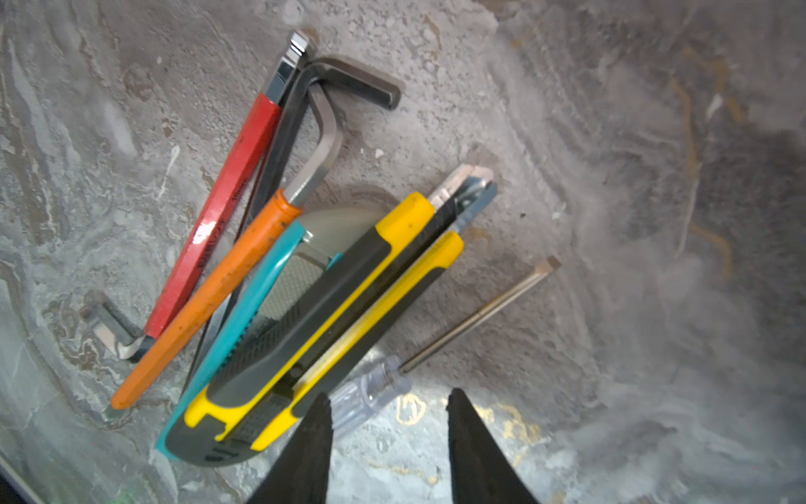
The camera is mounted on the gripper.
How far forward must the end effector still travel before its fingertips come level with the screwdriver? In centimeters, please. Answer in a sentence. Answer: Measured along the approach axis, the fingertips are short of the screwdriver by 2.4 centimeters.
